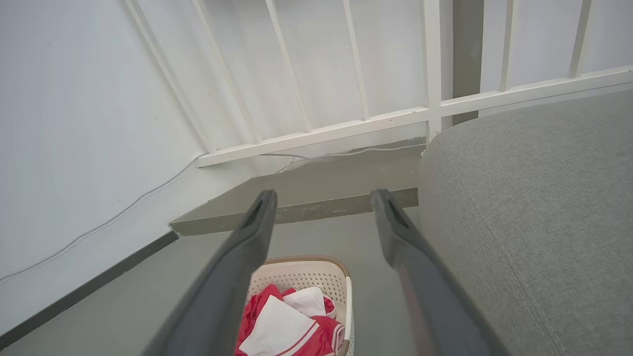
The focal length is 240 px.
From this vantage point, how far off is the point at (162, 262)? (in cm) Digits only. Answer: 87.7
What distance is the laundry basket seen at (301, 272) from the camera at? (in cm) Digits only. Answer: 55.3
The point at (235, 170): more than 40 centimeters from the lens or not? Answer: Yes
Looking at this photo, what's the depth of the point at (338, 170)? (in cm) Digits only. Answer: 94.4
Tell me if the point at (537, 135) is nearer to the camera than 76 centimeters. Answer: Yes
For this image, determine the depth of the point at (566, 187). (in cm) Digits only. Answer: 24.9
